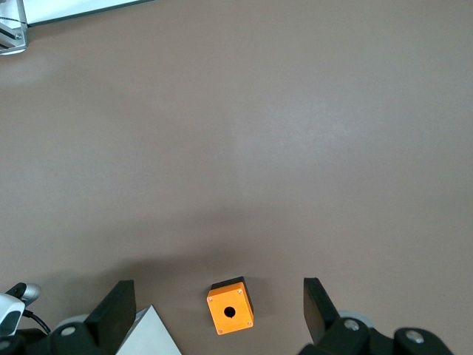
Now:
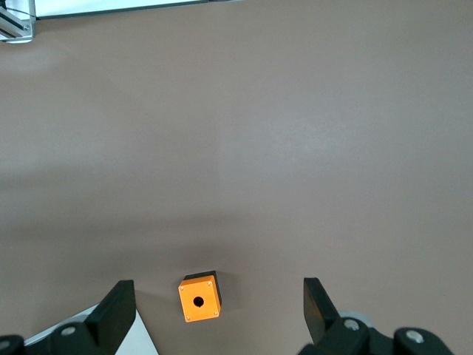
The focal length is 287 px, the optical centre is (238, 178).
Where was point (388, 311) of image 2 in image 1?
[436, 305]
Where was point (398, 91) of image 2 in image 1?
[427, 63]
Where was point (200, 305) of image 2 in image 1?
[232, 315]
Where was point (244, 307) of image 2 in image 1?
[278, 312]
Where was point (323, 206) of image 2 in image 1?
[354, 197]
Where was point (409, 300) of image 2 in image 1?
[459, 291]
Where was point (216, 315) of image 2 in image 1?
[250, 325]
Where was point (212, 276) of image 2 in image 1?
[241, 283]
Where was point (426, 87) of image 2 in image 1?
[459, 55]
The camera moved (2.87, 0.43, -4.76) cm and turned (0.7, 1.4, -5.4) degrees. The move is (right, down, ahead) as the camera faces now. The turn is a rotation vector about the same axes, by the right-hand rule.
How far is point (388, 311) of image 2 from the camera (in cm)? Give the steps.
In image 1: (436, 305)
Lens distortion: small
Corrected for the turn = (436, 305) rotated by (-0.7, -1.4, 5.4) degrees = (414, 325)
Disparity in x = 414 - 388 = 26 px
Pixels from centre = 414 - 238 = 176 px
Depth = (focal length * move right - pixels from centre * move ahead) / disparity = (287 * 2.87 - 176 * (-4.76)) / 26 = (823.69 - (-837.76)) / 26 = 1661.45 / 26 = 63.9 cm
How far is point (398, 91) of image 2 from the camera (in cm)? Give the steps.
In image 1: (427, 63)
Lens distortion: small
Corrected for the turn = (427, 63) rotated by (-0.7, -1.4, 5.4) degrees = (426, 86)
Disparity in x = 426 - 398 = 28 px
Pixels from centre = 426 - 238 = 188 px
Depth = (focal length * move right - pixels from centre * move ahead) / disparity = (287 * 2.87 - 188 * (-4.76)) / 28 = (823.69 - (-894.88)) / 28 = 1718.57 / 28 = 61.4 cm
